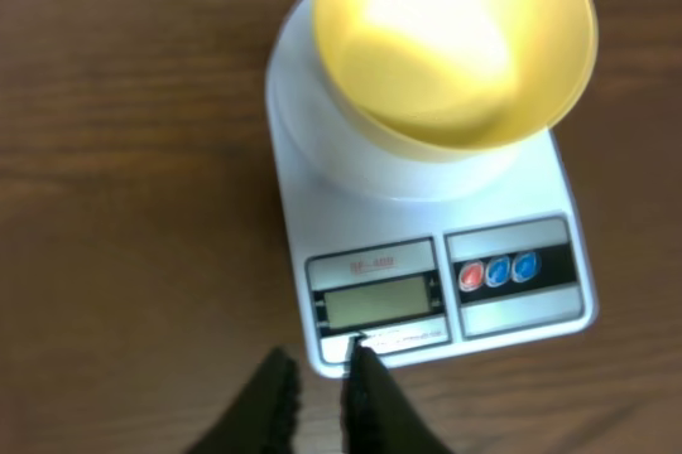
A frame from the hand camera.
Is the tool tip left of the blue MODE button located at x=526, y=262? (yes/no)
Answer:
yes
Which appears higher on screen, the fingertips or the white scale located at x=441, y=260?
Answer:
the white scale located at x=441, y=260
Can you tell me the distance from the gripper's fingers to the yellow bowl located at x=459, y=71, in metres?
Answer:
0.177 m
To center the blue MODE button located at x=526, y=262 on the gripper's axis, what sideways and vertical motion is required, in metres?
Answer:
0.107 m right, 0.039 m down
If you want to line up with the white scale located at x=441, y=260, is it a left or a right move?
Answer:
right
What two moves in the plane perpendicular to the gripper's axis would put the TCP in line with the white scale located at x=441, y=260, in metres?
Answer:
0.062 m right, 0.037 m down
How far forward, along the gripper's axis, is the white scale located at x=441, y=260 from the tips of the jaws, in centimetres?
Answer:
11.2 cm
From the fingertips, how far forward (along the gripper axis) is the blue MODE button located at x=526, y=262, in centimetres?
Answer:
11.3 cm
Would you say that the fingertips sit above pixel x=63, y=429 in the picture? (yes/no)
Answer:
yes
